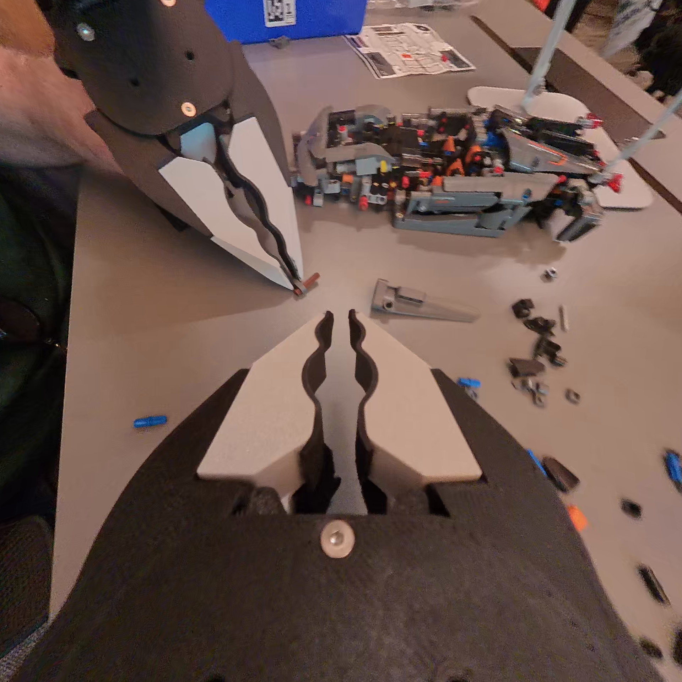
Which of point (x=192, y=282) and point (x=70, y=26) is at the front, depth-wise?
point (x=70, y=26)
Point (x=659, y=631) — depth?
15.0 centimetres
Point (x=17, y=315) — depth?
17.3 centimetres
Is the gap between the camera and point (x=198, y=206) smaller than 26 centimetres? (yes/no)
yes
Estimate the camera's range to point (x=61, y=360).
20.1 centimetres
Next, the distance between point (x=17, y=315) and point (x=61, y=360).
4.0 centimetres
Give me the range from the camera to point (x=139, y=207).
24.1 centimetres
